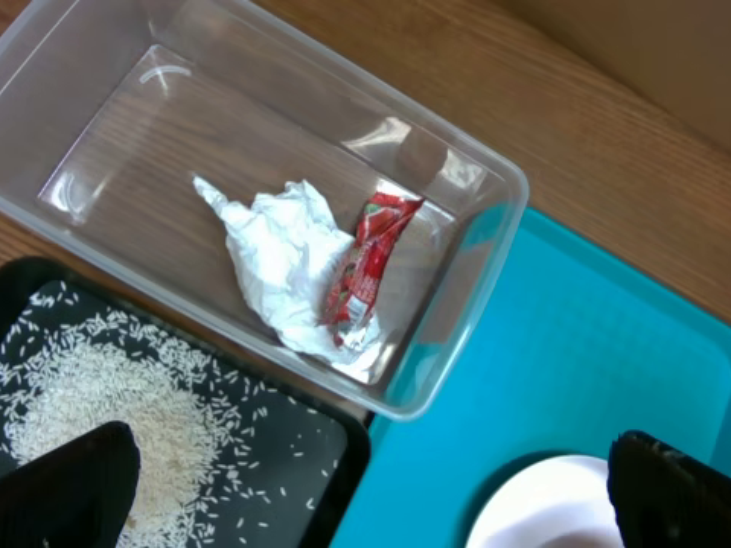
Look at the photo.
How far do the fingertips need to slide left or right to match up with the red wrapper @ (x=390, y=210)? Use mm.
10 millimetres right
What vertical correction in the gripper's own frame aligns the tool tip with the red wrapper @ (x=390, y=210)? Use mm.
54 millimetres down
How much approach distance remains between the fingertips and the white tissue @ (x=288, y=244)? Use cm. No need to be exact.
25 centimetres
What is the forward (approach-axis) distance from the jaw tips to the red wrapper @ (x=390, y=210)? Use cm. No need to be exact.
30 centimetres
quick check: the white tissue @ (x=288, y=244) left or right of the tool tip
Left
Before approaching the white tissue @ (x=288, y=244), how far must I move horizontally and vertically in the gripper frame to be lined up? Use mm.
62 millimetres left; 60 millimetres down
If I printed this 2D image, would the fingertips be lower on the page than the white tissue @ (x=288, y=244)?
Yes
